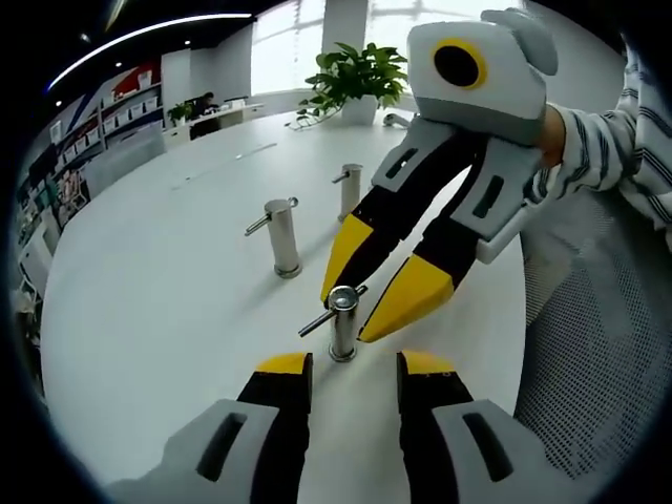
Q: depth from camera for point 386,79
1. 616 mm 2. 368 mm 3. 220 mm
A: 1.
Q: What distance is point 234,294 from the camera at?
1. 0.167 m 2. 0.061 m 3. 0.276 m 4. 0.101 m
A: 1.
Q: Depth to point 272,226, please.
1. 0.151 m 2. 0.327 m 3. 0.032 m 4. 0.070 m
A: 1.
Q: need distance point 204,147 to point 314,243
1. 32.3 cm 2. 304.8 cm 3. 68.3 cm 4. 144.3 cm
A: 3.
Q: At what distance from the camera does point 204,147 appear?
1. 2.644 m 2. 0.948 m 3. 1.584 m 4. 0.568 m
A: 4.
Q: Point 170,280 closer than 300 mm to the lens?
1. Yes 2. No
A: 1.
